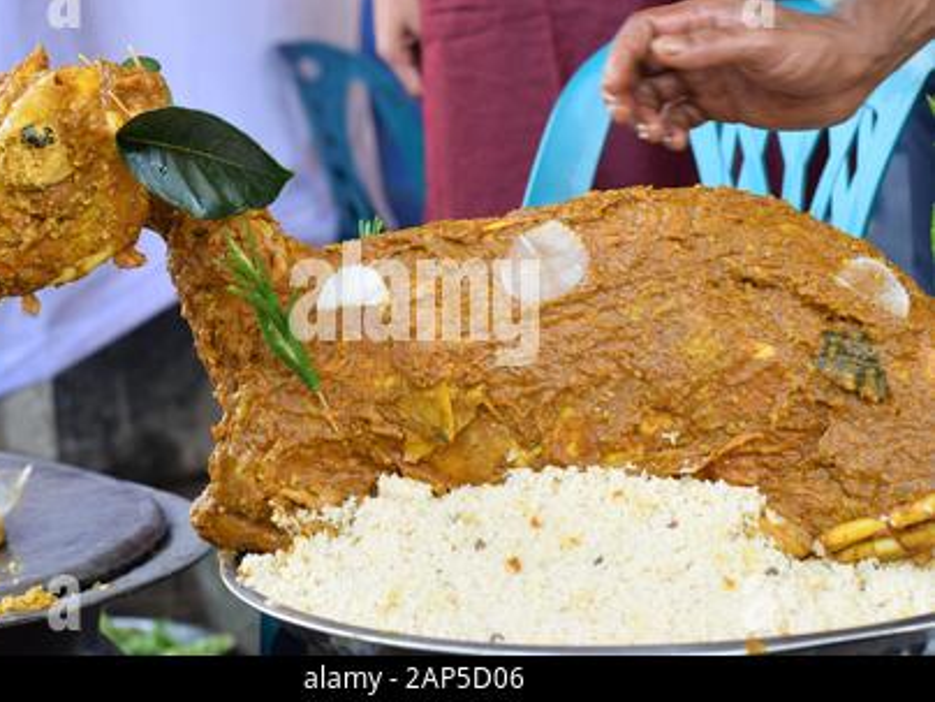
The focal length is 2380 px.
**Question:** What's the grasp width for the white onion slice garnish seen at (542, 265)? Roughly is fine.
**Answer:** 6 centimetres

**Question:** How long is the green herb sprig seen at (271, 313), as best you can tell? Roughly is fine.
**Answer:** 14 centimetres

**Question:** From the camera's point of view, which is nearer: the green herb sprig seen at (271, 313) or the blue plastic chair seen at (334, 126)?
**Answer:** the green herb sprig

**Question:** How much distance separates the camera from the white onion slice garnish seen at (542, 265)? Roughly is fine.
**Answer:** 150 centimetres

